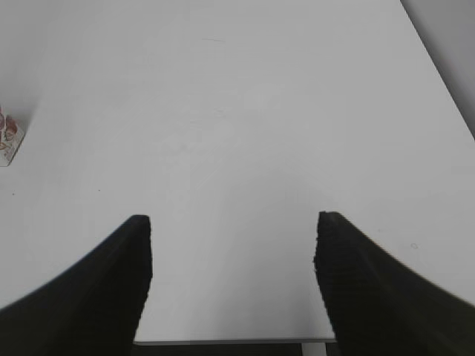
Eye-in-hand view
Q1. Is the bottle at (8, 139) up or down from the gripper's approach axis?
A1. down

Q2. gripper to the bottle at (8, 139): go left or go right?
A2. left

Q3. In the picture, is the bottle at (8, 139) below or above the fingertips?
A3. above

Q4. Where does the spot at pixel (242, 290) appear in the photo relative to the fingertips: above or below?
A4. below

